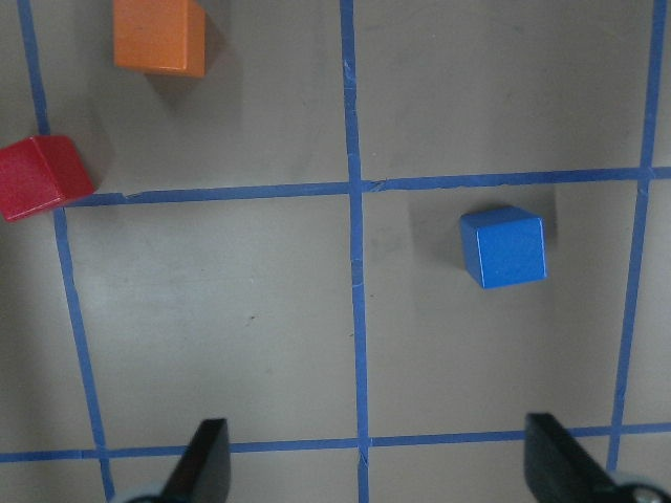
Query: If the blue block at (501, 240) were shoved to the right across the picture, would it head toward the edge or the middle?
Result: the edge
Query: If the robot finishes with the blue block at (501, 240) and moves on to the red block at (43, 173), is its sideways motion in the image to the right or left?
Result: left
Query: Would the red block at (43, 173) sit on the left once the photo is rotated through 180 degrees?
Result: no
